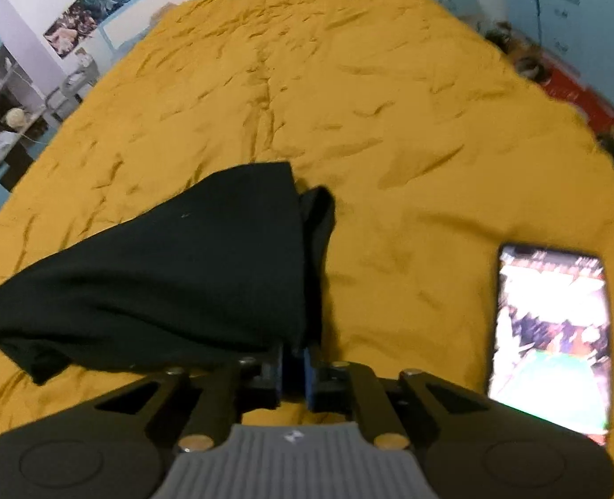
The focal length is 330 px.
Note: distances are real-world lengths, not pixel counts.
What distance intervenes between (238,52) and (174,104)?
23.0 centimetres

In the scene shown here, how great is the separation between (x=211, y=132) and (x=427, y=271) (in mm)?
375

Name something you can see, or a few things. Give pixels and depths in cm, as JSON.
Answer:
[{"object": "lit phone", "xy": [552, 339], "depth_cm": 13.1}]

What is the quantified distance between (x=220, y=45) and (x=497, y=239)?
3.490 ft

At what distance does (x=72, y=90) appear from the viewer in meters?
1.513

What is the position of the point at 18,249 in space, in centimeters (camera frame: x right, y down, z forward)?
(-72.1, -1.4, 60.0)

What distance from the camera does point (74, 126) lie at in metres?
1.013

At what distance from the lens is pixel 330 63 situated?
0.466 meters

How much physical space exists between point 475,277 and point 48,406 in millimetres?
407

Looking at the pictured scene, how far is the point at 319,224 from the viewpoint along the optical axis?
0.237 metres

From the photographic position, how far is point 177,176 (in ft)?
1.327

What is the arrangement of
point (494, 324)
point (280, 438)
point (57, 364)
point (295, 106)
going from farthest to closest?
1. point (295, 106)
2. point (57, 364)
3. point (494, 324)
4. point (280, 438)

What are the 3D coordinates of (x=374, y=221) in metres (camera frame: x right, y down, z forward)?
(0.045, -0.019, 0.221)

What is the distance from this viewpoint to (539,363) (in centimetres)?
12.7

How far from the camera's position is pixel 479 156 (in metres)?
0.224

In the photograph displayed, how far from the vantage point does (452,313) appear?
16.2cm

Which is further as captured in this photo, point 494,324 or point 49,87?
point 49,87

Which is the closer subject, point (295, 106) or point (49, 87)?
point (295, 106)
